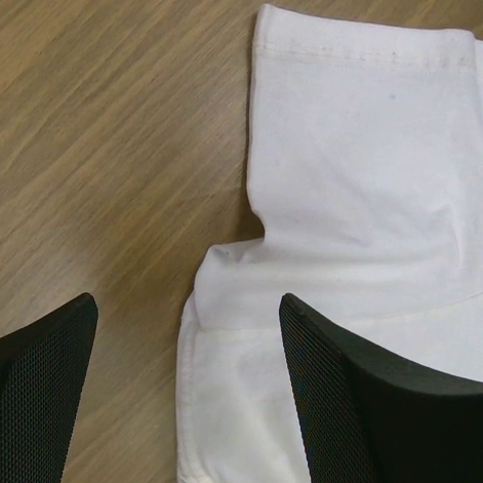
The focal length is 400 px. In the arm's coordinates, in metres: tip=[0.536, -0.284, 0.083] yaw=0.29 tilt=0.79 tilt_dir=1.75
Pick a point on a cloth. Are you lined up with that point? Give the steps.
Cloth: at (388, 168)
Where the gripper would land, going straight down: (177, 277)
Gap right in the picture ~ 0.109 m
Gap up in the picture ~ 0.056 m
Picture right, in the arm's axes = (cos(yaw), sin(yaw)) = (cos(0.29), sin(0.29)) = (0.958, 0.286)
Picture up, in the arm's axes = (-sin(yaw), cos(yaw)) = (-0.286, 0.958)
Move = gap right * picture right + gap up * picture up = 0.109 * (0.958, 0.286) + 0.056 * (-0.286, 0.958) = (0.088, 0.085) m
Goal = tip + move = (0.536, -0.284) + (0.088, 0.085) = (0.624, -0.199) m
Distance to move = sqrt(0.088**2 + 0.085**2) = 0.122 m
Lined up (within 0.02 m)? 0.122 >= 0.02, so no
